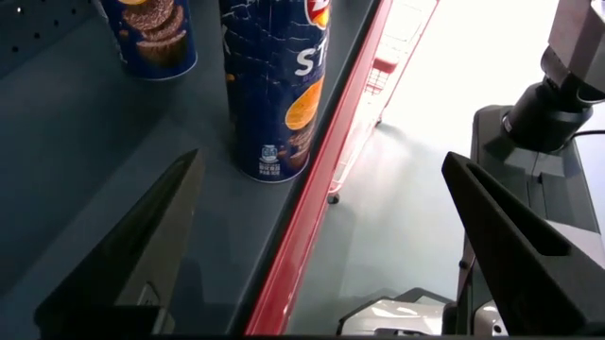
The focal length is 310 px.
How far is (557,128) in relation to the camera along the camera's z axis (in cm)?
40.7

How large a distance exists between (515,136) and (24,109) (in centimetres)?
58.4

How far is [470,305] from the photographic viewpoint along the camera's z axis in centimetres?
35.3

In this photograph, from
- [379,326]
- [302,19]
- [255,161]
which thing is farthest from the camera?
[379,326]

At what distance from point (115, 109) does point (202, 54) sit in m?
0.111

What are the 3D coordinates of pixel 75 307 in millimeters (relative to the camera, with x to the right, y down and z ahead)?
(-46, 28, 64)

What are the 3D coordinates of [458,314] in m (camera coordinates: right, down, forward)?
(0.194, 0.170, 0.375)

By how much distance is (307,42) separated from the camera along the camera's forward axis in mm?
157

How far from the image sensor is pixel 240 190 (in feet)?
0.825

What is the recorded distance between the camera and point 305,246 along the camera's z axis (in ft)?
0.861

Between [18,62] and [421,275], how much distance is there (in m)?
1.316

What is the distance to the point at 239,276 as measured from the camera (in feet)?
0.698

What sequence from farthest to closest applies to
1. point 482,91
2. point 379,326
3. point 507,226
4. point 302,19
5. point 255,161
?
point 482,91, point 379,326, point 255,161, point 302,19, point 507,226

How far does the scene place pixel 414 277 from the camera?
1233 millimetres

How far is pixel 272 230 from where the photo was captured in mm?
234

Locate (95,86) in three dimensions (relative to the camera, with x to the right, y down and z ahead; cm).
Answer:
(-19.7, -8.5, 29.7)

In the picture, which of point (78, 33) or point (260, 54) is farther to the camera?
point (78, 33)

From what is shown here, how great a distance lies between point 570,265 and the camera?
0.076 metres

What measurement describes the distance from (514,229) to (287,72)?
130mm

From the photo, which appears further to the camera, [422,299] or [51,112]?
[422,299]

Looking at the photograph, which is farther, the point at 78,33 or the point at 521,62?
the point at 521,62

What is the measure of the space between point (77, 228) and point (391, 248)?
123.3cm

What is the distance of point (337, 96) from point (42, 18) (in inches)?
11.83
